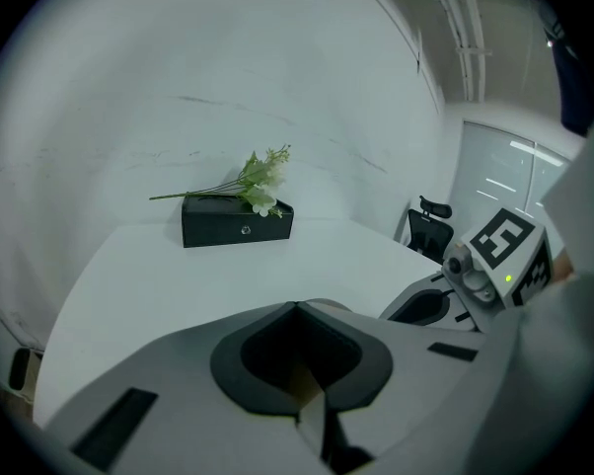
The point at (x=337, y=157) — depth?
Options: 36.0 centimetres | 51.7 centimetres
51.7 centimetres
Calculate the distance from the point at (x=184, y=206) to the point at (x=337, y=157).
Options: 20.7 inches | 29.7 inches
20.7 inches
